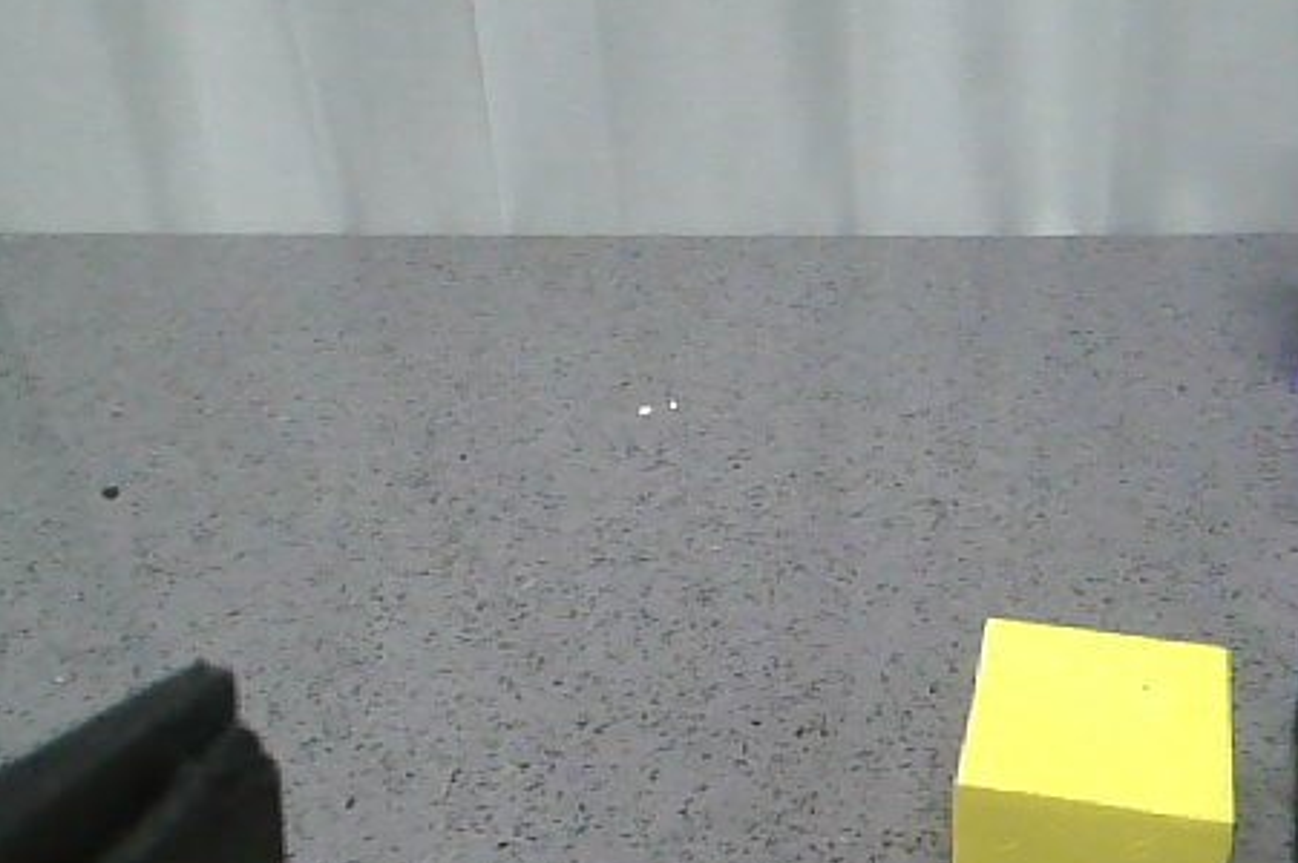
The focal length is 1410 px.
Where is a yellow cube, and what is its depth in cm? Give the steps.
Pixel: (1092, 783)
Edge pixels: (955, 790), (1229, 829)
Span in pixels = √((1229 - 955)² + (829 - 790)²) = 277 px
Real span ≈ 5.8 cm
Depth = focal length · real span / span in pixels = 1410 · 5.8 / 277 = 29.5 cm
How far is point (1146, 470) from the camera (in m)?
0.531
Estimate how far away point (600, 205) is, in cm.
72.9
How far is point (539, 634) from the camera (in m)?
0.458
